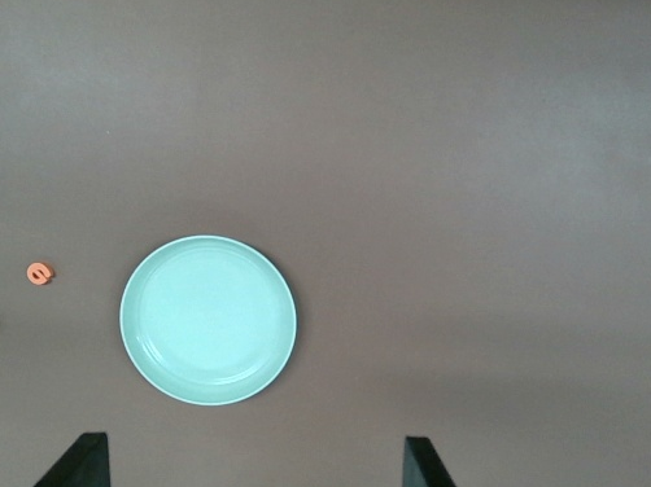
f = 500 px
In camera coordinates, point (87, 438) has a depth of 14 centimeters.
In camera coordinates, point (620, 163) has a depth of 58 centimeters.
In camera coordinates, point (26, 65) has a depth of 53 centimeters.
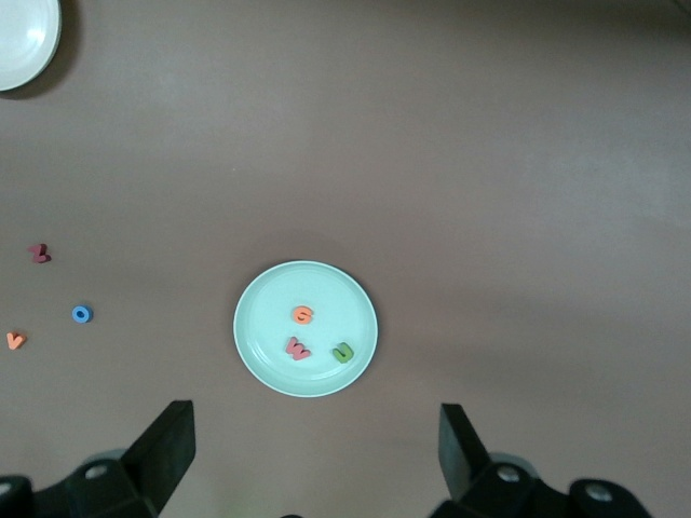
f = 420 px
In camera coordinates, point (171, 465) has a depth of 13 centimeters.
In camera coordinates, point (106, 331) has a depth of 61 centimeters.
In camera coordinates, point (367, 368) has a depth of 61 centimeters.
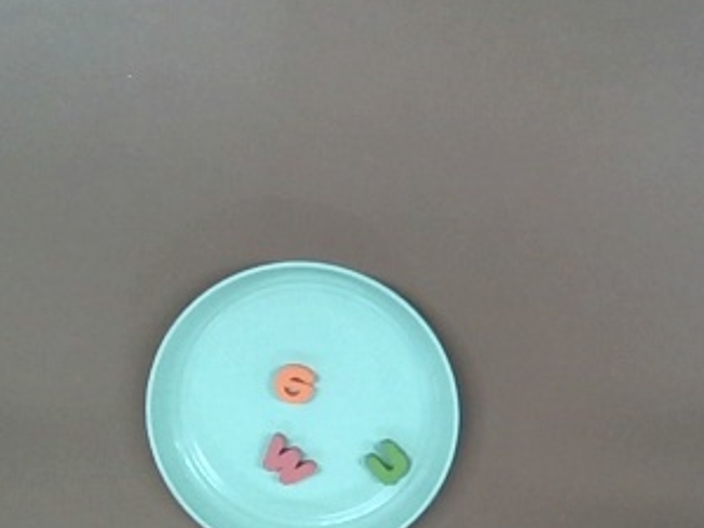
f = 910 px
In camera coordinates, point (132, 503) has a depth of 62 centimeters.
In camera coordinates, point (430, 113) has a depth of 57 centimeters.
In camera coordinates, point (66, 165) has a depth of 59 centimeters.
